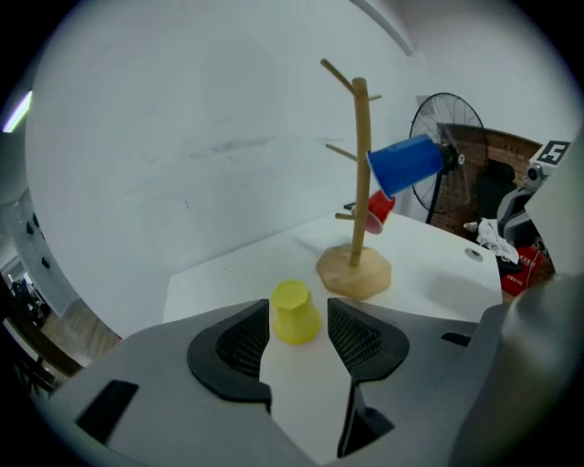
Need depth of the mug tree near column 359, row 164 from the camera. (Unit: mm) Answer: Close to 184 millimetres.
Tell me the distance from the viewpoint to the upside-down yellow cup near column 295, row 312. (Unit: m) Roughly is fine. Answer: I'd estimate 0.14 metres.
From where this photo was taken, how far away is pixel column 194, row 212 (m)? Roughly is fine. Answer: The depth is 0.31 metres.
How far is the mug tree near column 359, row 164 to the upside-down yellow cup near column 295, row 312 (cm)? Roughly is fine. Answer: Straight line: 22 centimetres.
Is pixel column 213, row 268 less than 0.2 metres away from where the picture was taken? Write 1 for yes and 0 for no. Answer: 0
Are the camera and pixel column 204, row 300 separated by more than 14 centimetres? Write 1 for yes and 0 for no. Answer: 1
